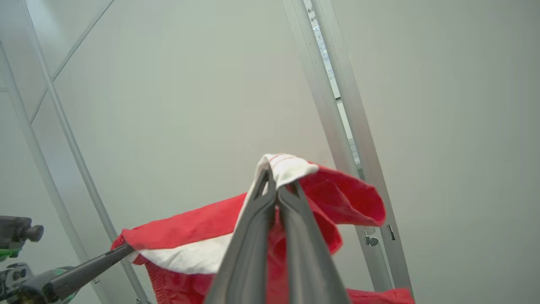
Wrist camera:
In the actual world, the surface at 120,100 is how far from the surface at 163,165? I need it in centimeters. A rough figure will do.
26 cm
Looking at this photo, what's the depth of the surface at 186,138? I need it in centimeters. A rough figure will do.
58 cm
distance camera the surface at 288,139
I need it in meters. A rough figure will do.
0.46 m
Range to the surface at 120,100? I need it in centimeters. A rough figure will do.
66 cm
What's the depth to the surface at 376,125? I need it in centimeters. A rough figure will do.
38 cm
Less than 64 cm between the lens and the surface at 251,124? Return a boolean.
true
